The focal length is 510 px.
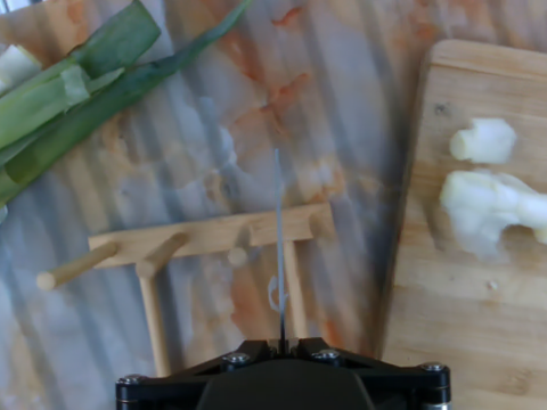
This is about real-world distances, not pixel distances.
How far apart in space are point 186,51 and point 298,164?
100 millimetres

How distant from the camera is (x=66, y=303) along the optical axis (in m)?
0.354

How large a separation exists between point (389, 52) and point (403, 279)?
0.148 meters

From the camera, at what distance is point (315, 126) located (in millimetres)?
340

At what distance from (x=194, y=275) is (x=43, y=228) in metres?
0.104

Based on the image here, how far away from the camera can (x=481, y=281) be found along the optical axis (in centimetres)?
33.1

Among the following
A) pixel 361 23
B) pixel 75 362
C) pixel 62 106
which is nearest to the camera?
pixel 62 106

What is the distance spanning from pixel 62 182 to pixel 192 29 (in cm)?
13.2

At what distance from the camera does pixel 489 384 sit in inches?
13.32

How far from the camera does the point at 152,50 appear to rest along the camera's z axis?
33.6 centimetres

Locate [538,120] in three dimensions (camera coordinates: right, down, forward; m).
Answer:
(0.166, -0.053, 0.320)

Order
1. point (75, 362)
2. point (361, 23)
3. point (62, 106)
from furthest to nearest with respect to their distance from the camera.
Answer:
point (75, 362)
point (361, 23)
point (62, 106)

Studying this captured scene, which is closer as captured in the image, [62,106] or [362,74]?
[62,106]

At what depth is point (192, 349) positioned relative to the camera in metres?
0.355

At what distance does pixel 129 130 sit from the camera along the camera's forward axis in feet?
1.121

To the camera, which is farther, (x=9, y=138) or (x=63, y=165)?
(x=63, y=165)

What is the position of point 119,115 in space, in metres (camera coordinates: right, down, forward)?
(-0.101, -0.058, 0.341)

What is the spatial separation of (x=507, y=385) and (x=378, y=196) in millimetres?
152

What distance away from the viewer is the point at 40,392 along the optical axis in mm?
361

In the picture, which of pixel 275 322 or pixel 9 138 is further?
pixel 275 322

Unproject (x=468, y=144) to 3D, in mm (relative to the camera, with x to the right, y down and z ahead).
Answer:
(117, -36, 306)

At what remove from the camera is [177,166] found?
13.53 inches

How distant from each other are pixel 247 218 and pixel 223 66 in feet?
0.327
